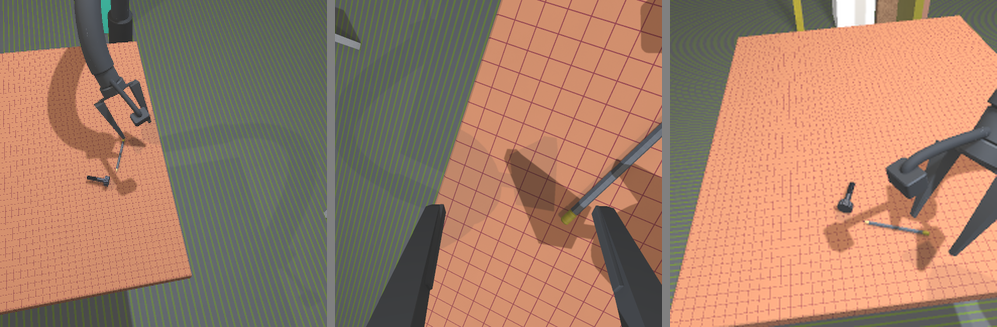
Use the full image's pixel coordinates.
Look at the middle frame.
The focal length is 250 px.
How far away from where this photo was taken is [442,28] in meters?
1.121

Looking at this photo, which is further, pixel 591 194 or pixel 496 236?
pixel 496 236

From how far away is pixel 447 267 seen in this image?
0.230 meters

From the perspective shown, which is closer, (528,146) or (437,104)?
(528,146)

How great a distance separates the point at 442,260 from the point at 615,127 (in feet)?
0.604

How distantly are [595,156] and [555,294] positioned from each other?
0.395 feet

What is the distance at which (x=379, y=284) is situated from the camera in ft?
4.787

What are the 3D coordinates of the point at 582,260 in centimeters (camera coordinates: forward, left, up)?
(19.9, -6.7, -7.7)

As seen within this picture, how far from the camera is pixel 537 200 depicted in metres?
0.199

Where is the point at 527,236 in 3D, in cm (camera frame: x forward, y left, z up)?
(20.6, -2.4, -6.0)

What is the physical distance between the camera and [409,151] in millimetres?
1264

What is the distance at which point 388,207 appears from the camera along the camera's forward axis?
4.440 feet

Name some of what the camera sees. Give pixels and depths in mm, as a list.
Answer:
- pencil (614,174): 176 mm

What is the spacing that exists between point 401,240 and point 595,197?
1.388 metres

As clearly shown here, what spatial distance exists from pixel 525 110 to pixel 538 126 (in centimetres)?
1.6

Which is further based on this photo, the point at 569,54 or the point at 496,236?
the point at 496,236

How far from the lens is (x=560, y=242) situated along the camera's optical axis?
200mm

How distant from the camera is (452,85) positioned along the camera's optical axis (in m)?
1.154
